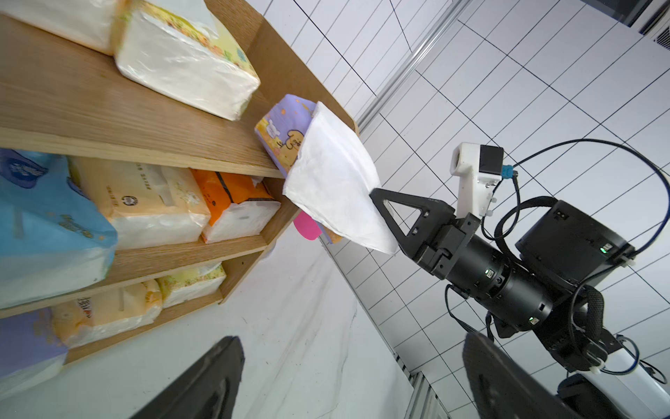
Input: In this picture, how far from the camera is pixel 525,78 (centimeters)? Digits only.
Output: 63.7
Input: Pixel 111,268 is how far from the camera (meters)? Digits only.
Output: 0.224
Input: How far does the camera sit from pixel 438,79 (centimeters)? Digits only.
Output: 74.8
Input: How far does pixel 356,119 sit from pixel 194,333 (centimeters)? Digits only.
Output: 74.2
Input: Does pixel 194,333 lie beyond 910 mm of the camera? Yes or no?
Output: no
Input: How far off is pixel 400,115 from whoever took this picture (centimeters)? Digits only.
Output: 80.8
